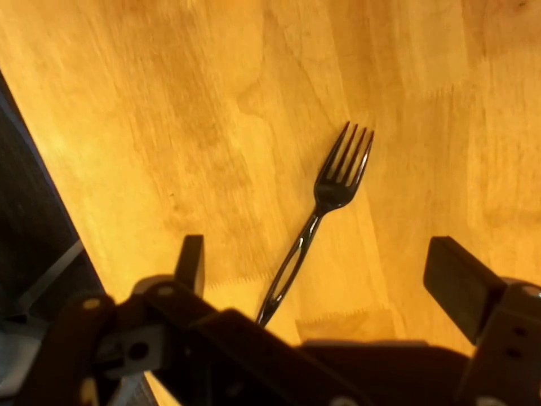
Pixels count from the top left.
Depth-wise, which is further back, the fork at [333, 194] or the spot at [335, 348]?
Of the fork at [333, 194] and the spot at [335, 348], the more remote from the camera is the fork at [333, 194].
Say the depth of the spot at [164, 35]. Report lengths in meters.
Looking through the camera, the spot at [164, 35] is about 0.268 m away.
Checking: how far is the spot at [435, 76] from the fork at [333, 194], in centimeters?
The fork at [333, 194] lies at a distance from the spot at [435, 76] of about 9.9 cm.
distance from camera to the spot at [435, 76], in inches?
The camera sees the spot at [435, 76] at a depth of 10.9 in.
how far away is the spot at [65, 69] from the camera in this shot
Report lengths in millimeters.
The depth of the spot at [65, 69] is 276 mm.
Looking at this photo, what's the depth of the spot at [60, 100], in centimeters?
In this image, the depth of the spot at [60, 100] is roughly 28.4 cm.
